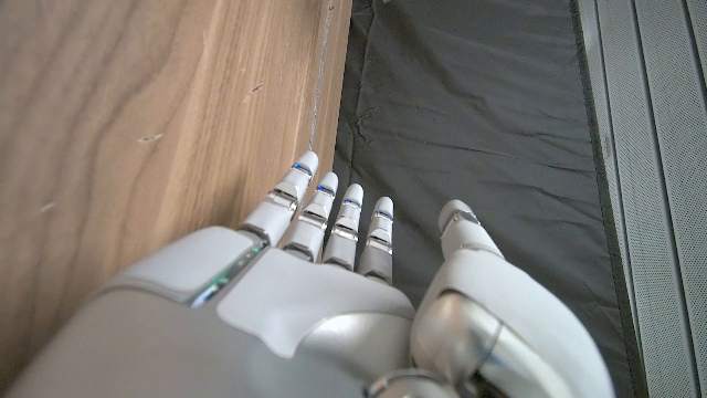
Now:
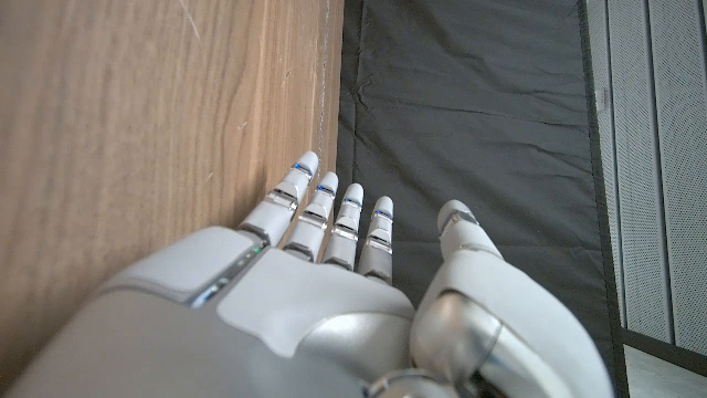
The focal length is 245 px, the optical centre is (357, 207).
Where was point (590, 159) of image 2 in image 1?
[600, 207]
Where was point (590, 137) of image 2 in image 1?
[598, 183]
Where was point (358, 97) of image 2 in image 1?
[356, 129]
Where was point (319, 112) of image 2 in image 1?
[307, 139]
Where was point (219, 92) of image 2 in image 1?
[93, 82]
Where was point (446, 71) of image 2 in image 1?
[448, 109]
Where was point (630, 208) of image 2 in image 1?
[641, 259]
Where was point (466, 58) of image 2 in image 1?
[468, 97]
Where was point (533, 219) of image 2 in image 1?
[540, 267]
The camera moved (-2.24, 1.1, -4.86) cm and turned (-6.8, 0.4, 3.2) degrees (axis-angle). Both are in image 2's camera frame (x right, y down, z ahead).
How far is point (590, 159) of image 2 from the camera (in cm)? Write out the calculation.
In image 1: (600, 207)
Lens distortion: small
Without the rotation = (600, 207) rotated by (6.8, -0.4, -3.2) degrees = (598, 164)
Disparity in x = 598 - 590 = 8 px, too small to triangulate
Depth by eye ~ 77.6 cm
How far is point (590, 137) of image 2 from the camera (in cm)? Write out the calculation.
In image 1: (598, 183)
Lens distortion: small
Without the rotation = (598, 183) rotated by (6.8, -0.4, -3.2) degrees = (597, 140)
Disparity in x = 597 - 590 = 7 px, too small to triangulate
Depth by eye ~ 78.7 cm
